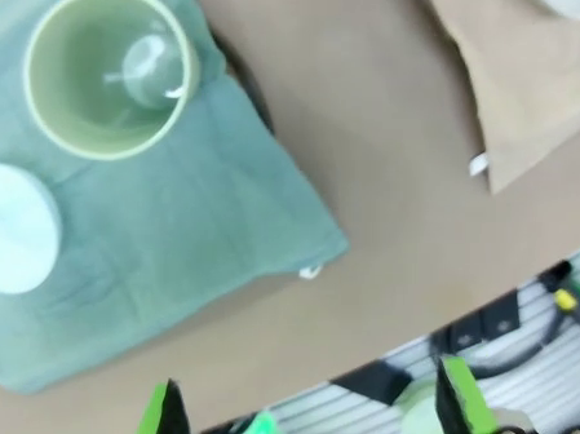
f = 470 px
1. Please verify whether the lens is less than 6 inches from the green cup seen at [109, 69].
Nope
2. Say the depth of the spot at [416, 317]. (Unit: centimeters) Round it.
Around 48 centimeters
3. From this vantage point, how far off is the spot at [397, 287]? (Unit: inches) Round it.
Around 18 inches
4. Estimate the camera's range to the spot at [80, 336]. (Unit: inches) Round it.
Around 16 inches
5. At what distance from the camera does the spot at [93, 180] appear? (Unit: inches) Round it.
Around 14 inches
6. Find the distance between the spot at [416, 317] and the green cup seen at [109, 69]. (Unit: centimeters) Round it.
Around 38 centimeters
